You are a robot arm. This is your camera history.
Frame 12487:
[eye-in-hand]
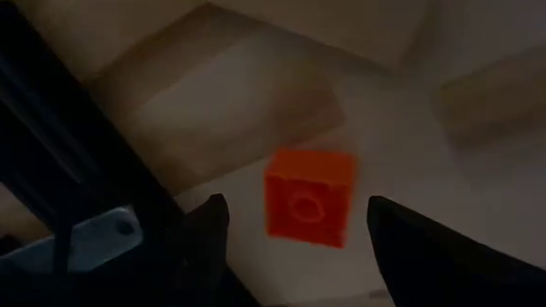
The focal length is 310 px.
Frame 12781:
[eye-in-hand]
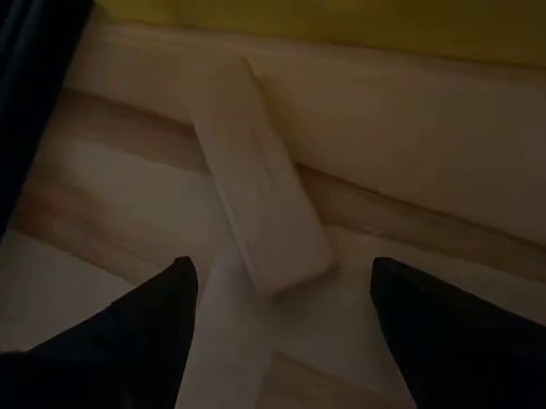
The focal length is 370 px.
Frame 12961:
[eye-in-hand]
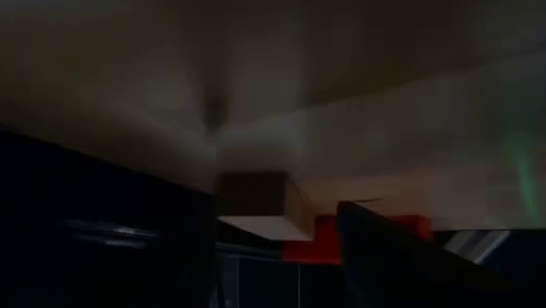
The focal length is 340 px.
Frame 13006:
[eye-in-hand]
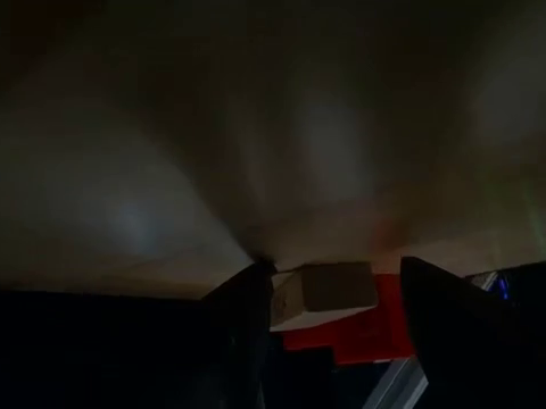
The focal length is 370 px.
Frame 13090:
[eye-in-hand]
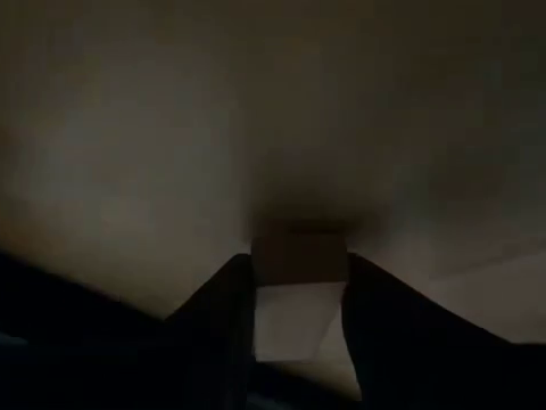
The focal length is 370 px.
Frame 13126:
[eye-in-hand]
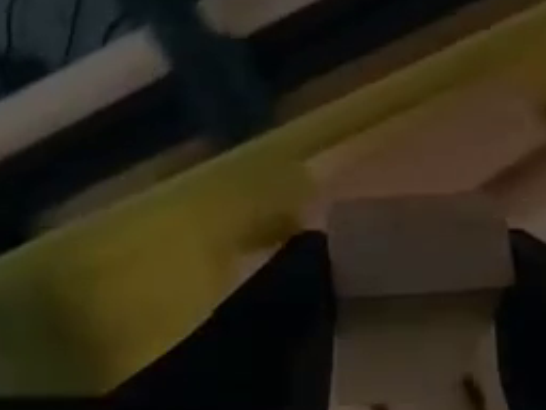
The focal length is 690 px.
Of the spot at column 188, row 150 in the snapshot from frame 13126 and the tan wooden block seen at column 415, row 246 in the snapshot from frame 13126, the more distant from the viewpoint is the spot at column 188, row 150 in the snapshot from frame 13126.
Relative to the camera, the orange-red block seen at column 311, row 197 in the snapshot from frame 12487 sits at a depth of 111 millimetres.
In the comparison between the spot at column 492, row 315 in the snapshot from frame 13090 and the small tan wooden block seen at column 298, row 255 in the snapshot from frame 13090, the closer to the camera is the small tan wooden block seen at column 298, row 255 in the snapshot from frame 13090.
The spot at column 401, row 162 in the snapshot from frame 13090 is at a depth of 80 millimetres.
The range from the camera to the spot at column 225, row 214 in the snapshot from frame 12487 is 99 millimetres.
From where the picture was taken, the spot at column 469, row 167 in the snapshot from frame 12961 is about 103 millimetres away.
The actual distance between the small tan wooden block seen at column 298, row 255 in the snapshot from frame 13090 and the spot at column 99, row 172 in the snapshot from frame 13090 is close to 55 millimetres.
